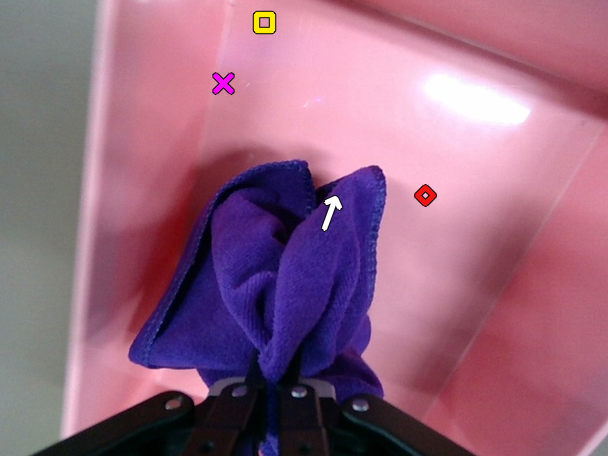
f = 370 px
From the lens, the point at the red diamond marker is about 22.9 centimeters away.
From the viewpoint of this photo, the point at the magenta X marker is 20.8 centimeters away.
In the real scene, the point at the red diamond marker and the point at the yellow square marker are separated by 13.5 centimeters, point to point.
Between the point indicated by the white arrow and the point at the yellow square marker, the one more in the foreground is the point indicated by the white arrow.
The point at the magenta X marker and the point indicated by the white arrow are 10.1 centimeters apart.
